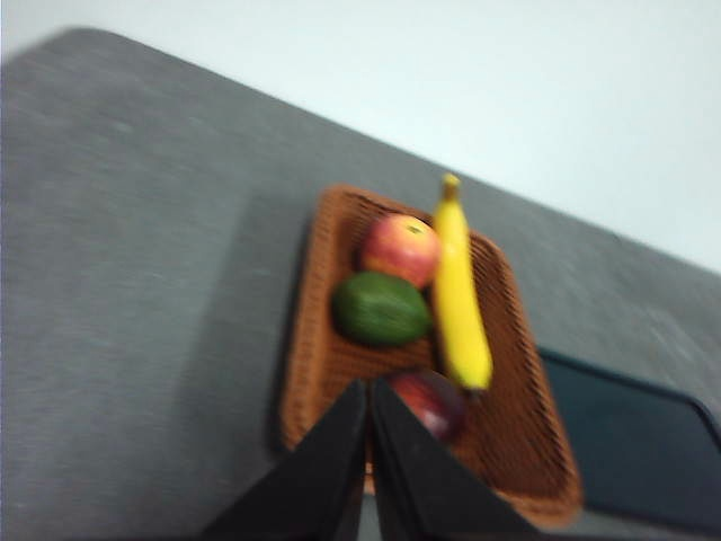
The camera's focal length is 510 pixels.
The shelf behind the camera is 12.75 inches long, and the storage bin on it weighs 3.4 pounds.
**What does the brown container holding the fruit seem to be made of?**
Woven wicker, or something like it.

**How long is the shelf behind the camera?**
The shelf is 12.75 inches long.

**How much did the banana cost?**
Can't tell from the photo.

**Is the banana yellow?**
Yes, the banana is yellow.

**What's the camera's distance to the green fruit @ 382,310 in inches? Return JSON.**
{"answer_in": 14.9}

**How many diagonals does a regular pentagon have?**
A regular pentagon has five diagonals.

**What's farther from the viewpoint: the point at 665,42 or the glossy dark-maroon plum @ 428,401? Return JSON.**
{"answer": "point at 665,42"}

